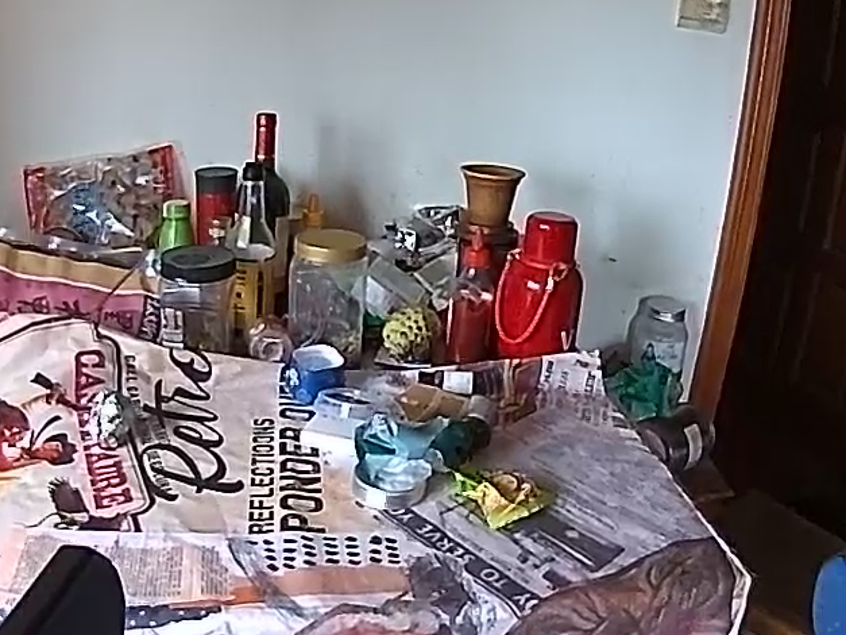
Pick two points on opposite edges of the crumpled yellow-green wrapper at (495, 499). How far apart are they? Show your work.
Real span ≈ 8.8 cm
Opposite edges: (455, 494), (547, 507)
Span in the image = √((547 - 455)² + (507 - 494)²) = 93 px
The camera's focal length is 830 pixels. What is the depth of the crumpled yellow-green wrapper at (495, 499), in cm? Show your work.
Distance from the camera = focal length · real span / span in the image = 830 · 8.8 / 93 = 78.5 cm
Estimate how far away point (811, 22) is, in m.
2.093
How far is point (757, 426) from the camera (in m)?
2.432
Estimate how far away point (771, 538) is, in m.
1.199
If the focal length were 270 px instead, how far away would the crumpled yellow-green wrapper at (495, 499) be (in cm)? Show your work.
Distance from the camera = focal length · real span / span in the image = 270 · 8.8 / 93 = 25.5 cm
